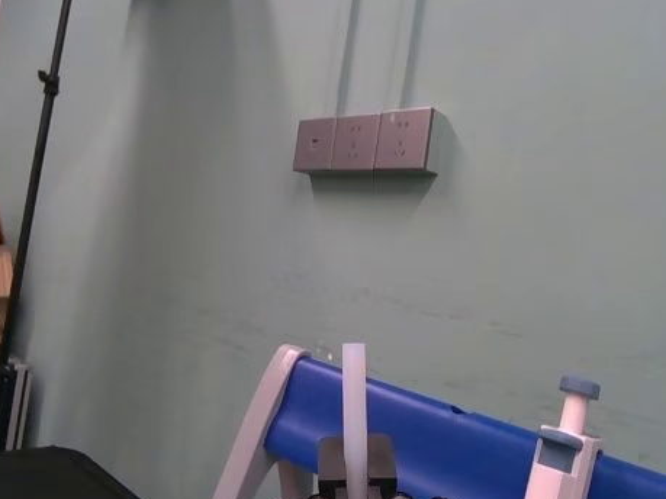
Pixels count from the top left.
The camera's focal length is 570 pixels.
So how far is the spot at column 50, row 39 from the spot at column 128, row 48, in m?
The distance is about 0.654m.
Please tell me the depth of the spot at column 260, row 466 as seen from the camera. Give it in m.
Looks like 0.398m.
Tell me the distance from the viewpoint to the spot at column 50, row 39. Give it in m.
Roughly 1.975m.
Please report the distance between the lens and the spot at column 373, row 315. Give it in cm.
Maybe 85.3cm.
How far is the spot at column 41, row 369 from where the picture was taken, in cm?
166.5cm, roughly.
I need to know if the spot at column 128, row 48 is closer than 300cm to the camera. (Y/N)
Y
